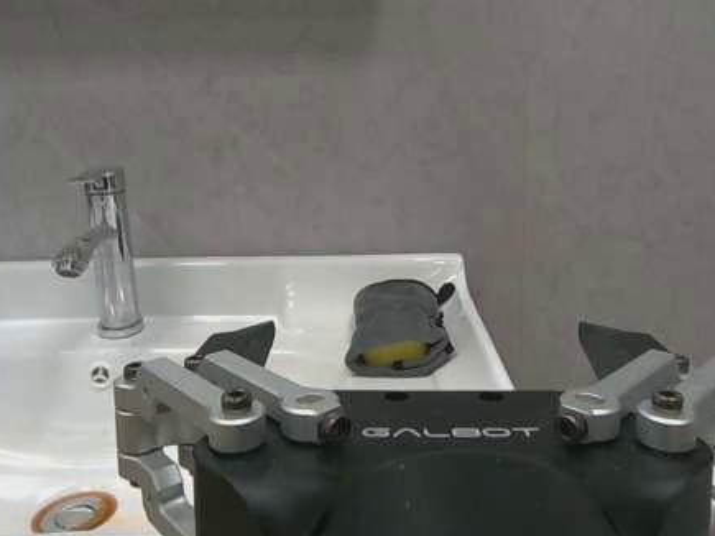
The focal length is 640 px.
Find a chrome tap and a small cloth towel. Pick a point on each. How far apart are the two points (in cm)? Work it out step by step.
Chrome tap: pixel (102, 244), depth ~ 69.4 cm
Small cloth towel: pixel (395, 313), depth ~ 65.4 cm
Gap in the image plane ~ 32.5 cm
Depth gap = 69.4 - 65.4 = 4.0 cm
Distance = sqrt(gap in the image plane**2 + depth gap**2) = sqrt(32.5**2 + 4.0**2) = 32.7 cm
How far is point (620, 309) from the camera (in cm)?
85.0
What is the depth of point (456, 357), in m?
0.616
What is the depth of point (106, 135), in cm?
77.1
